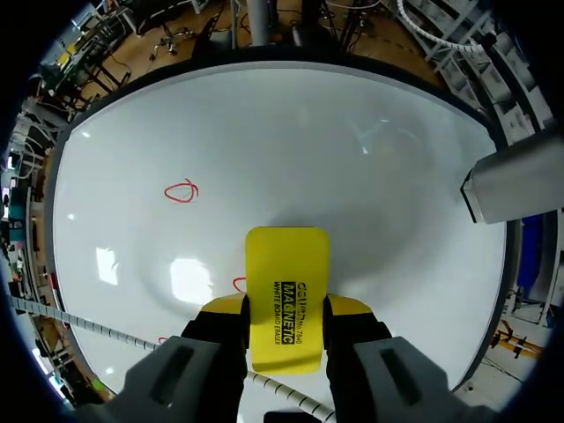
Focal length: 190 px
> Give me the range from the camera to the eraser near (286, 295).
The depth is 9 cm.
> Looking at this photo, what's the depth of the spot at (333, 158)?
I'd say 15 cm.
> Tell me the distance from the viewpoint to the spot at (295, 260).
I'd estimate 10 cm.
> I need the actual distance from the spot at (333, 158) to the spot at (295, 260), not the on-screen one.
approx 10 cm
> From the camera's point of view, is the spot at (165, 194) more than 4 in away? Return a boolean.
True
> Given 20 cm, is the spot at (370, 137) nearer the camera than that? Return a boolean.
True
